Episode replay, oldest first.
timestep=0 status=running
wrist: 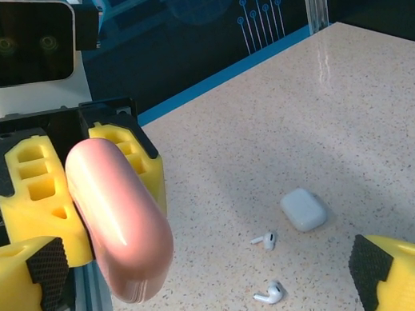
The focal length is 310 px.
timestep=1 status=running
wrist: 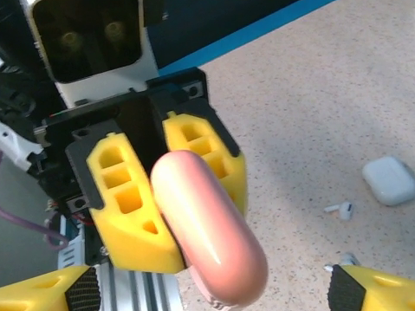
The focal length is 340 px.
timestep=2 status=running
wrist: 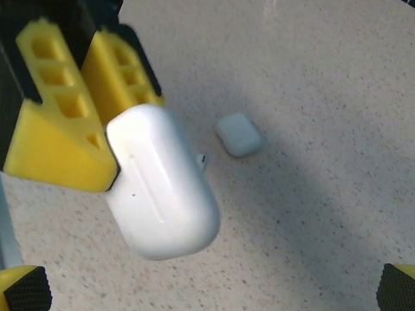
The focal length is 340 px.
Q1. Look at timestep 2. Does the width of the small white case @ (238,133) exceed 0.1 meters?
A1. No.

